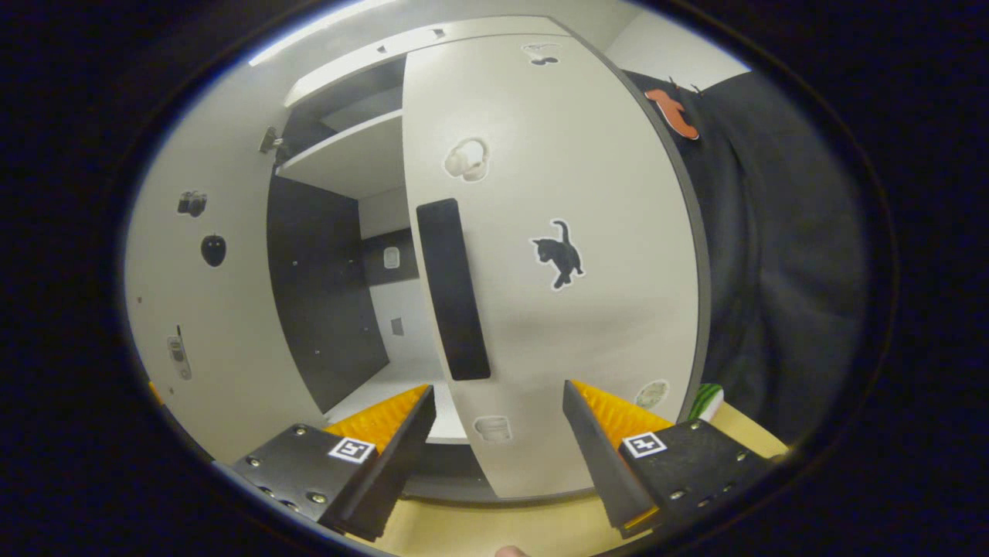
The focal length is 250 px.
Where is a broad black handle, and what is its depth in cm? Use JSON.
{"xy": [452, 289], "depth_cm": 16.8}
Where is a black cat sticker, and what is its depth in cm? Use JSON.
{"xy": [561, 261], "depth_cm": 19.3}
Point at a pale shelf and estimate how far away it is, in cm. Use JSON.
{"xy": [348, 159], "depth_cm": 29.1}
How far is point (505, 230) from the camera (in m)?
0.194
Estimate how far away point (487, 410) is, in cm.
21.7
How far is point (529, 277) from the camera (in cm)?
19.7
